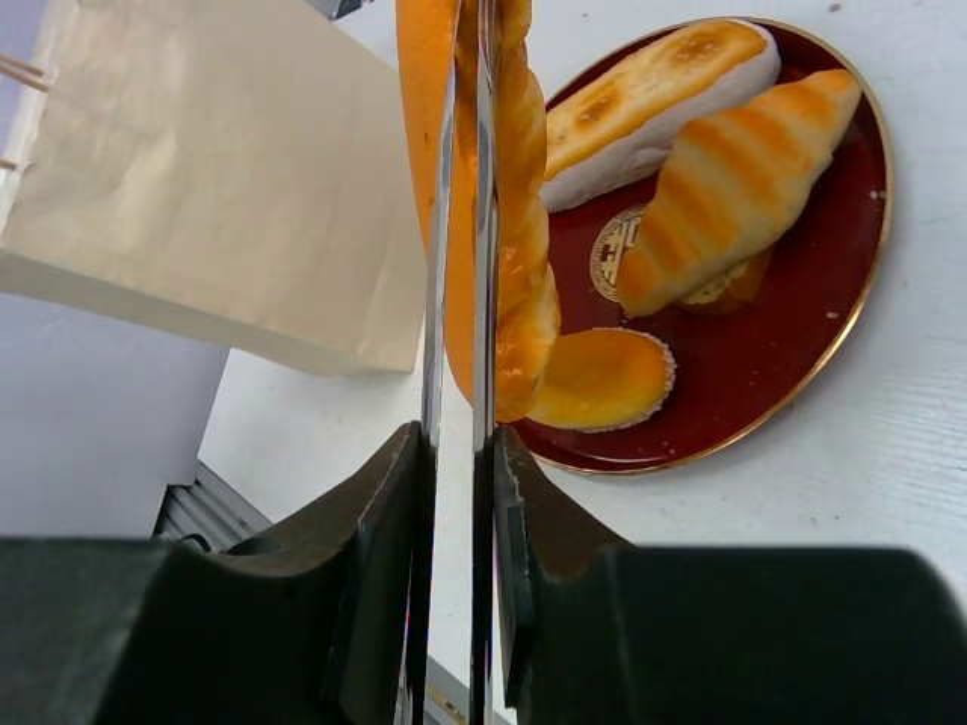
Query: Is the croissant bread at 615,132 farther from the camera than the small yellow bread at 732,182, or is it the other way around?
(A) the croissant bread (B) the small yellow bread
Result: (A) the croissant bread
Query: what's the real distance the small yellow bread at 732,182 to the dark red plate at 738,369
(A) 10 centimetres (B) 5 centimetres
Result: (A) 10 centimetres
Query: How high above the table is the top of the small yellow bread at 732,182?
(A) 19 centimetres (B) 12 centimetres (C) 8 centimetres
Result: (C) 8 centimetres
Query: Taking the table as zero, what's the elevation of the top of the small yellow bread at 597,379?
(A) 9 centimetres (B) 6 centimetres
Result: (B) 6 centimetres
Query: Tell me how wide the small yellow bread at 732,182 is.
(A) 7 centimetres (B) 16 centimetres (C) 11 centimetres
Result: (A) 7 centimetres
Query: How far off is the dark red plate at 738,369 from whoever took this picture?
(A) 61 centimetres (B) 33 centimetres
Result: (B) 33 centimetres
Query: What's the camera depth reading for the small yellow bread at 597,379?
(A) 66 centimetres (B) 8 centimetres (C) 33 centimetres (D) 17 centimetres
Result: (C) 33 centimetres
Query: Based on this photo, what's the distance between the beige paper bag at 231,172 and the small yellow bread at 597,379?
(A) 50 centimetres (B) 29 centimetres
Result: (B) 29 centimetres
